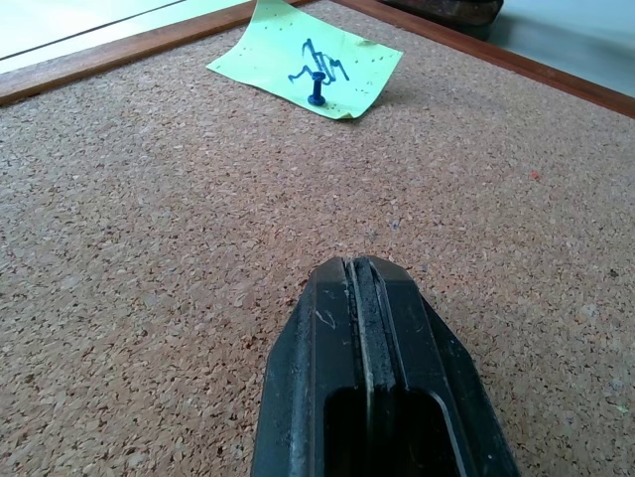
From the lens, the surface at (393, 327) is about 0.069 meters away.
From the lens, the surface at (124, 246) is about 0.111 meters away.
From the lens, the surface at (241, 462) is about 0.078 meters away.
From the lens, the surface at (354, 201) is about 0.132 meters away.
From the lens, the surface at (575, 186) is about 0.150 meters away.
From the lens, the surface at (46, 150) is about 0.133 meters away.
